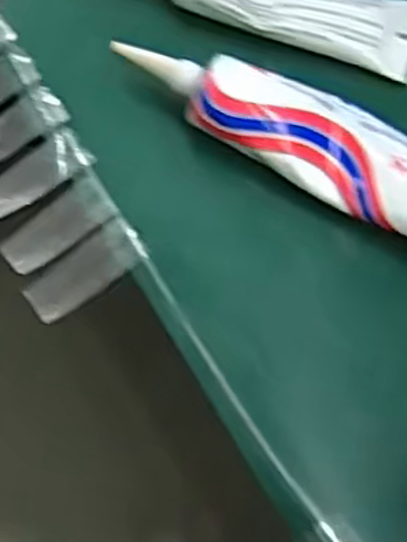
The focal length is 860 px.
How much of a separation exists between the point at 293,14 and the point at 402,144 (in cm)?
8.5

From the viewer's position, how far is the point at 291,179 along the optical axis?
348mm

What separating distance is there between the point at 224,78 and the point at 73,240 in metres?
0.090

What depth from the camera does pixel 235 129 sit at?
347 mm

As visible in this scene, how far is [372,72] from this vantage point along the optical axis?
0.386m

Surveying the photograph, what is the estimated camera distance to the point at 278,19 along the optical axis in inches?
15.08

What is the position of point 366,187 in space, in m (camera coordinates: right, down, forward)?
(0.063, -0.033, 0.337)

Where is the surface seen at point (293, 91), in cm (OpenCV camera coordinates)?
(3.6, -7.3, 34.4)

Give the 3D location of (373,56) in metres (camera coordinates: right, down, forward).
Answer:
(0.075, -0.095, 0.380)

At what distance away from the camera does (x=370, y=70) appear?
38.3 centimetres

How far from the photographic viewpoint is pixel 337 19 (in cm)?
38.3

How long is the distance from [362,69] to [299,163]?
0.071 metres

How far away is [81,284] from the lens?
346mm

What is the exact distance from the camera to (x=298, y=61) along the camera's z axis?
1.298ft

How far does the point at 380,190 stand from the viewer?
0.335 m
